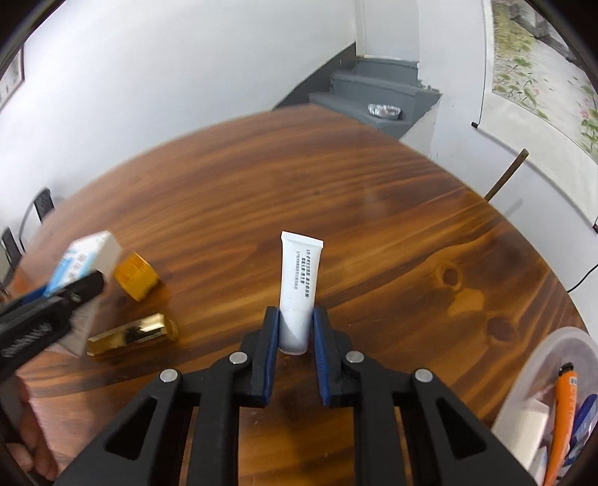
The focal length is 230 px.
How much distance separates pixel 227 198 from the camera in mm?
256

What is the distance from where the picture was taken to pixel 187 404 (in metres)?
0.060

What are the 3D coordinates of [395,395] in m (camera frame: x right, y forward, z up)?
(0.034, 0.061, -0.047)

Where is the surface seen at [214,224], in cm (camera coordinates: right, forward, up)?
(-8.3, 22.6, 3.2)

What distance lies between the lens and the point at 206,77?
1155 millimetres

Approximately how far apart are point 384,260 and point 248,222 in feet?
0.431

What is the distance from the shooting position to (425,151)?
1104 mm

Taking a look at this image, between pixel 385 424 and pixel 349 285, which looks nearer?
pixel 385 424

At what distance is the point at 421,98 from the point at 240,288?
1.289 metres

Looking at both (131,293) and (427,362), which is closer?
(427,362)

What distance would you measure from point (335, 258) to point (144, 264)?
0.163 m

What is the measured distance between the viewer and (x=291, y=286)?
0.122 m

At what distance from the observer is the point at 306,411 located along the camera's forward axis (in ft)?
0.355

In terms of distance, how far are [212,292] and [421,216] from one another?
0.681 ft

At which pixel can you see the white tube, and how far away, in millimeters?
(297,288), 121 millimeters

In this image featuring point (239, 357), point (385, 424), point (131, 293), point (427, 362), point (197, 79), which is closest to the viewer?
point (385, 424)

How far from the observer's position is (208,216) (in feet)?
0.778

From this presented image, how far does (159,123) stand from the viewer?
125.9cm
